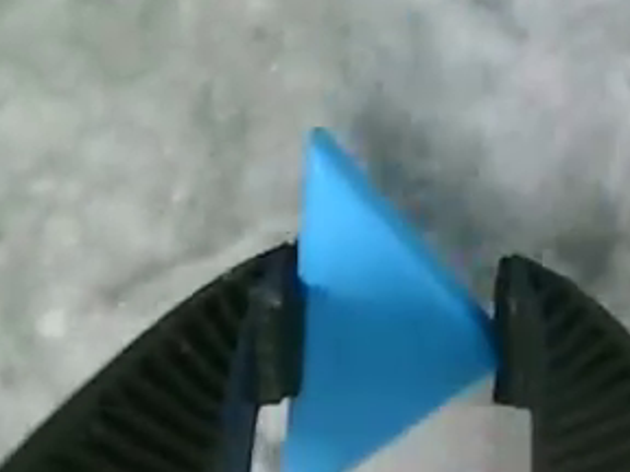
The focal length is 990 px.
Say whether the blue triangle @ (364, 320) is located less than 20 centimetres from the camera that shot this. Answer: Yes.
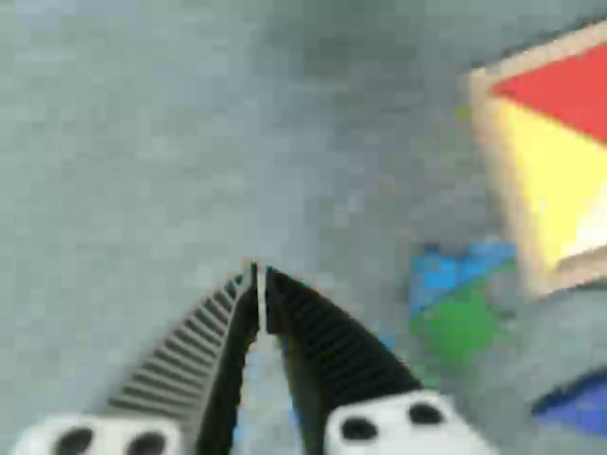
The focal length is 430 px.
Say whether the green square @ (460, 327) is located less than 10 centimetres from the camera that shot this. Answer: No.
